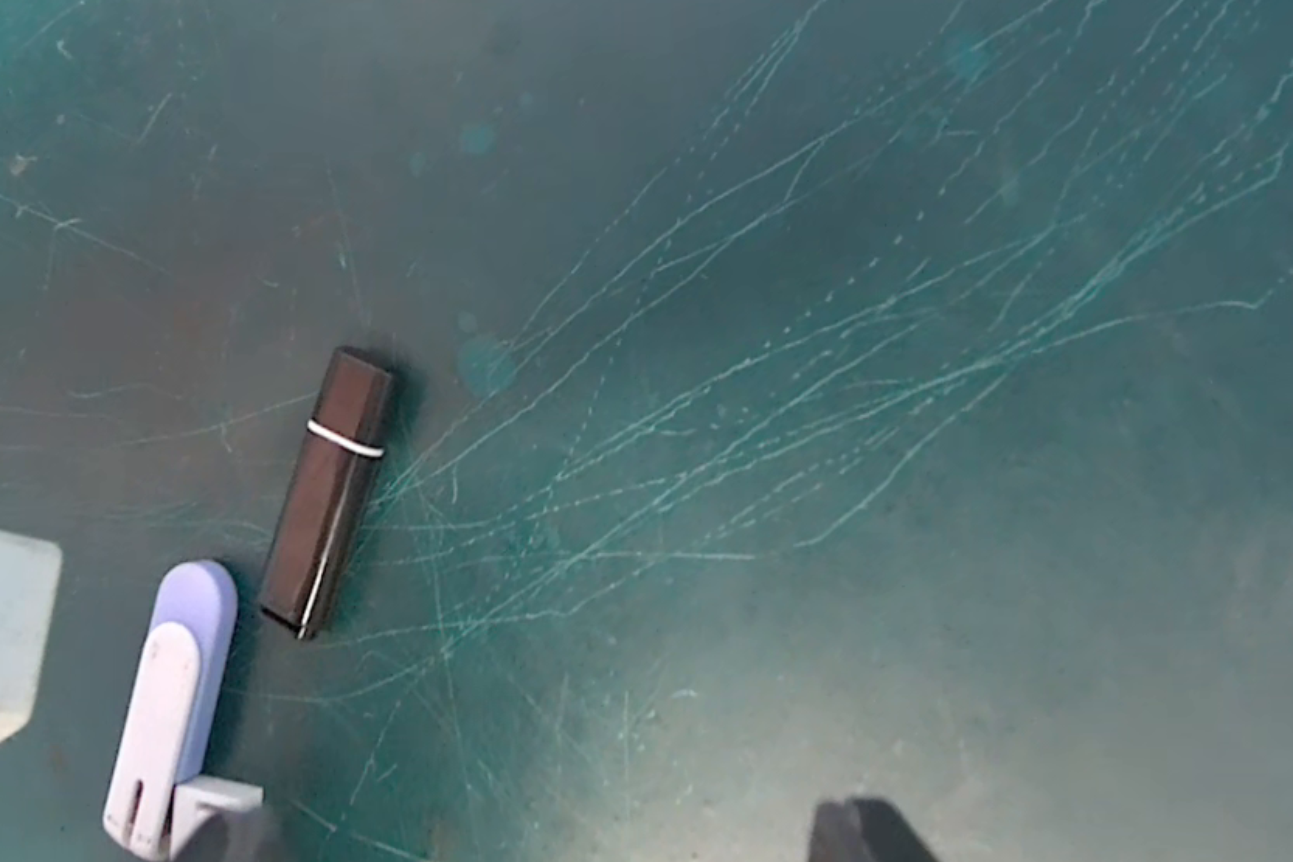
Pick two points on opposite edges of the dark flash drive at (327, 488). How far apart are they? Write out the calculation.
True span ≈ 5.6 cm
Edge pixels: (283, 624), (370, 360)
Apparent span = sqrt((370 - 283)^2 + (624 - 360)^2) = 278 px
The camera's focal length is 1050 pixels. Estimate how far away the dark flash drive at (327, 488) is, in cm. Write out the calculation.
Distance from the camera = focal length * true span / apparent span = 1050 * 5.6 / 278 = 21.2 cm
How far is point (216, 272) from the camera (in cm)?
25.4
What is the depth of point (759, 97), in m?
0.208
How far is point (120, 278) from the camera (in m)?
0.266
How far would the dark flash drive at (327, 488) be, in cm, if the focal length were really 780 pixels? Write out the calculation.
Distance from the camera = focal length * true span / apparent span = 780 * 5.6 / 278 = 15.7 cm
